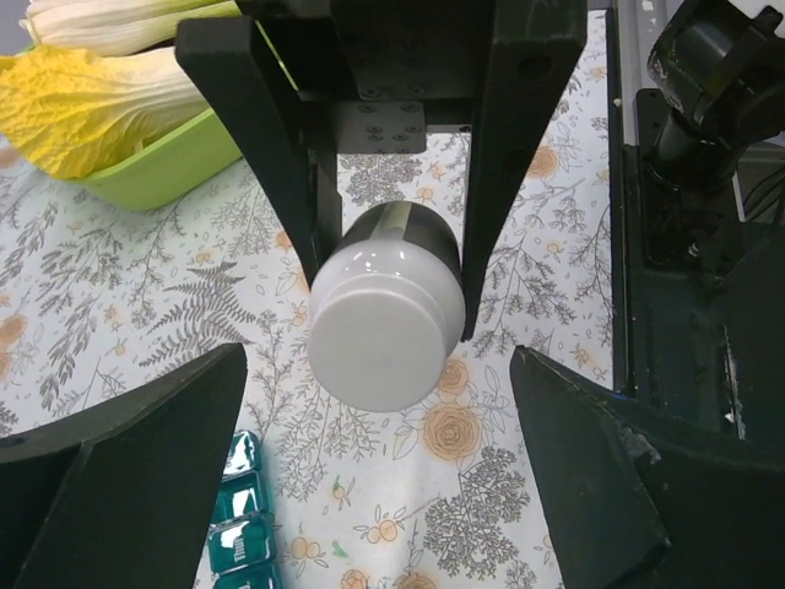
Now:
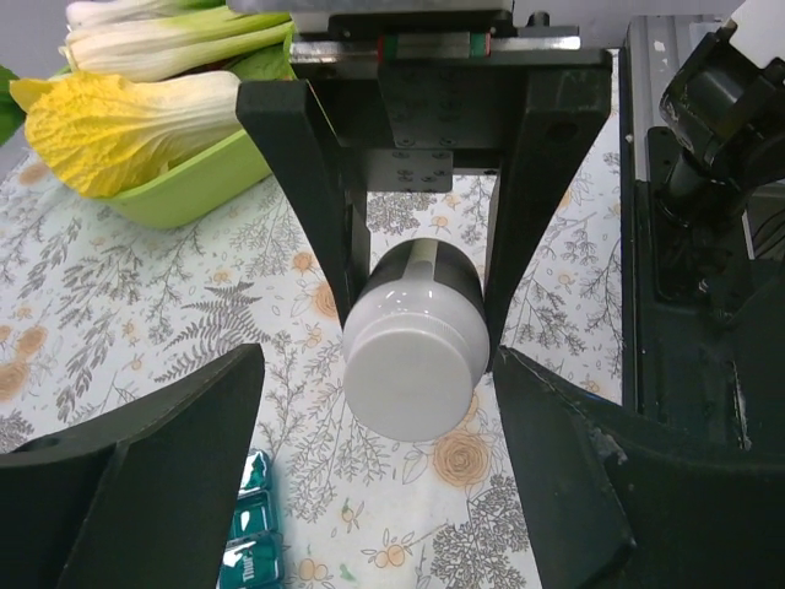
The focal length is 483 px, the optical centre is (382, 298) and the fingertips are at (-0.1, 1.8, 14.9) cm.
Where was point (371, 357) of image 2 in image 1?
[337, 321]
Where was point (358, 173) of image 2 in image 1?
[326, 133]
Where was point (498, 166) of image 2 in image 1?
[472, 117]
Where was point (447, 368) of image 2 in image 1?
[418, 332]
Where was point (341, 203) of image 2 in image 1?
[303, 161]
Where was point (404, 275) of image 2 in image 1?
[372, 235]
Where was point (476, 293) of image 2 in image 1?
[452, 256]
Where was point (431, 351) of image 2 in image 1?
[401, 314]
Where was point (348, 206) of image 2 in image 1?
[313, 166]
